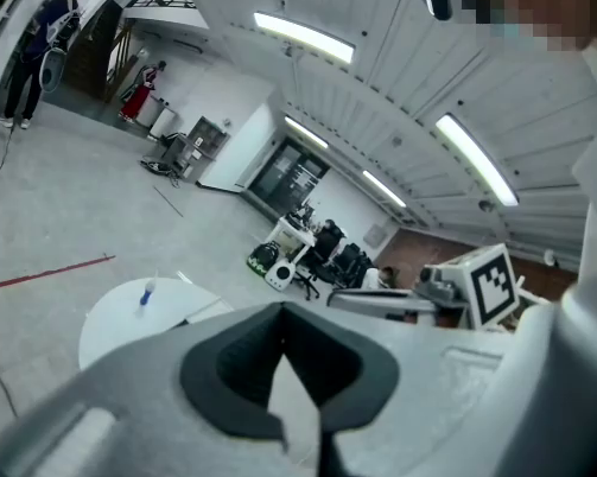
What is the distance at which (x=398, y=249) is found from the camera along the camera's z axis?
5.229m

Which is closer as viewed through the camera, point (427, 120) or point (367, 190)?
point (427, 120)

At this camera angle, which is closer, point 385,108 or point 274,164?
point 385,108

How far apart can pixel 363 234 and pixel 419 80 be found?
14.592 feet

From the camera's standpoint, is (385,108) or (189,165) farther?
(189,165)

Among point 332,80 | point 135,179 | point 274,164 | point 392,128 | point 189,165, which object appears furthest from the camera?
point 274,164

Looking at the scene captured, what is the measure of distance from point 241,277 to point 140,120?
4186 millimetres

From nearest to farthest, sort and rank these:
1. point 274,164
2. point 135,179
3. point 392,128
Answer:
point 135,179, point 392,128, point 274,164

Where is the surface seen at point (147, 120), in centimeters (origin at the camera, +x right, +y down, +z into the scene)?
(-340.0, -265.8, 269.2)

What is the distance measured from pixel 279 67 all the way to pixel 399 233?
18.614 feet

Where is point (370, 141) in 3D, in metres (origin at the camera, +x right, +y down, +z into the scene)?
(1.583, -2.001, 3.386)

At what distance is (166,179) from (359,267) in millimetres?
4382

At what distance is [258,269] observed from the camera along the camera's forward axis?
8.339 ft

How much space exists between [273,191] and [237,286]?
375.3cm

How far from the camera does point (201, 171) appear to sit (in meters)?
3.256

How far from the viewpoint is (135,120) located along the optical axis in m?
2.460

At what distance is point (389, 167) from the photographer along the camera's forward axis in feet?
12.684

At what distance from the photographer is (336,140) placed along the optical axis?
4.024 m

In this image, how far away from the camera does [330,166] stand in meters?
5.051

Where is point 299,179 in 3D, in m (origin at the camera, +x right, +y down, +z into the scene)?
(0.059, -1.755, 5.174)

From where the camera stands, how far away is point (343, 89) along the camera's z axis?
7.666 feet

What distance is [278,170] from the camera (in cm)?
507.1

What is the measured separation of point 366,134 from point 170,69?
196.63 inches
